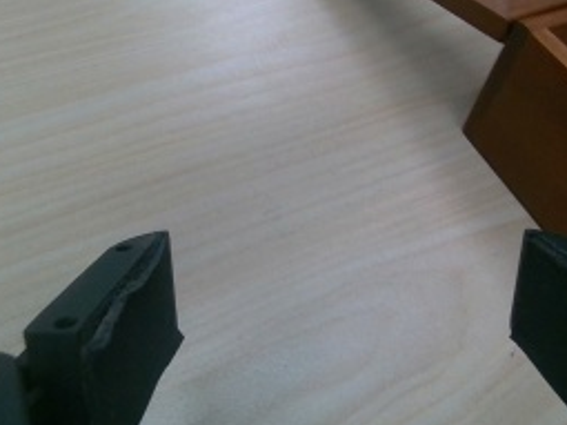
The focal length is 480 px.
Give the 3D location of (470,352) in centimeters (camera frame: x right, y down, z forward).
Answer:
(5.7, 4.3, 14.3)

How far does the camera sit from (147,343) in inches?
3.26

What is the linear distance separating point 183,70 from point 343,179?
8.4 centimetres

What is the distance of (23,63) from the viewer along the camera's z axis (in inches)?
7.95

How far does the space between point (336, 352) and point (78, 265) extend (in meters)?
0.085

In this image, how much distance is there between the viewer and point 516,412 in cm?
13.4

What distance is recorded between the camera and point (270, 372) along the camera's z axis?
0.451 ft

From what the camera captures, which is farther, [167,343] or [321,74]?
[321,74]

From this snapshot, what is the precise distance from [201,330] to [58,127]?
3.89 inches

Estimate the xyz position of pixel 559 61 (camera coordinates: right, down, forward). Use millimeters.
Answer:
(82, -45, 142)

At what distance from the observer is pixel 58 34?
21.3 centimetres

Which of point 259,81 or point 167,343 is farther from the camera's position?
point 259,81

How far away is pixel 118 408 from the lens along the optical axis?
0.072 m

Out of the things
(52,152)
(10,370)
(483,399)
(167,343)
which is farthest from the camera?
(52,152)

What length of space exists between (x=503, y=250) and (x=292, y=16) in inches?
5.60

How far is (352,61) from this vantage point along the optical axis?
0.213m

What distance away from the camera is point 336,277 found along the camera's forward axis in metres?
0.155

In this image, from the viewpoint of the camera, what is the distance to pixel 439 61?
216mm

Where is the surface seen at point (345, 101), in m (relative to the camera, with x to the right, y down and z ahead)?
(0.026, -0.046, 0.199)

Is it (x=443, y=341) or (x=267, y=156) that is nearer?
(x=443, y=341)

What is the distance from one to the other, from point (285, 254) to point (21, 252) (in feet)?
0.278

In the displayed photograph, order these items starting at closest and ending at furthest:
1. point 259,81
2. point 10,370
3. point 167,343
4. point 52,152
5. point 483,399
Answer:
point 10,370 → point 167,343 → point 483,399 → point 52,152 → point 259,81
